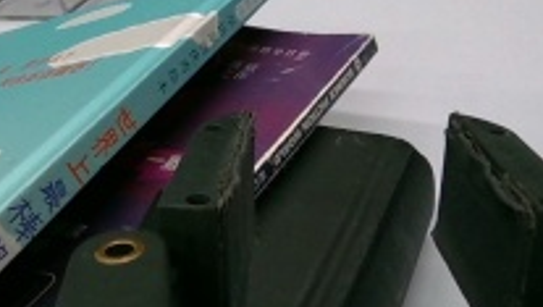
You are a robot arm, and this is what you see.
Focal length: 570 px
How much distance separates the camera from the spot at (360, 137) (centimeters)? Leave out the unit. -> 16.8
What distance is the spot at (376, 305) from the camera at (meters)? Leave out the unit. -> 0.135
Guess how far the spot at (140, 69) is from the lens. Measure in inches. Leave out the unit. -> 5.8
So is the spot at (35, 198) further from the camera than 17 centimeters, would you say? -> no
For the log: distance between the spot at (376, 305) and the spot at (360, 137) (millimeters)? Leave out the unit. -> 53
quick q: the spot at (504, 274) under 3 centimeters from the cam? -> no
